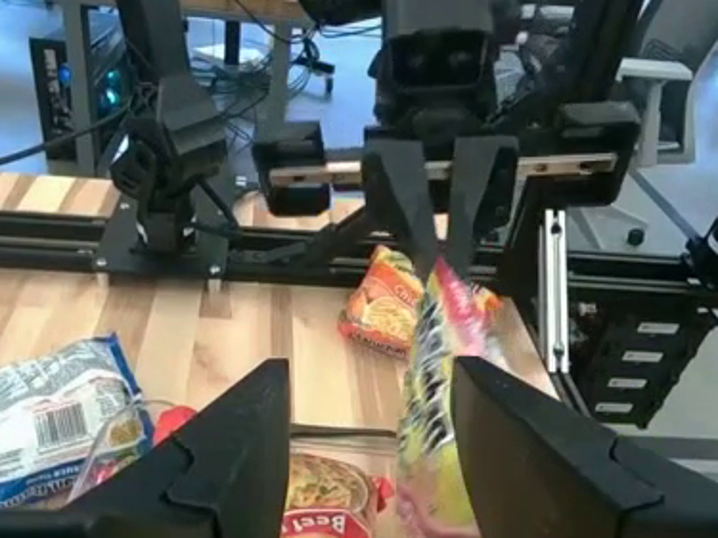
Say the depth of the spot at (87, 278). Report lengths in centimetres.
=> 58.7cm
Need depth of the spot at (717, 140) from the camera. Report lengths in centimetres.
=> 357.7cm
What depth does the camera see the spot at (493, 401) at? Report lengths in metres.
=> 0.088m
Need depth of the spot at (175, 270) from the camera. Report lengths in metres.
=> 0.586m
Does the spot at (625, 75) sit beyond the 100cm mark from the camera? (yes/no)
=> Yes
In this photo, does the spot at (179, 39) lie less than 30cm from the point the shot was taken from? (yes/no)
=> No
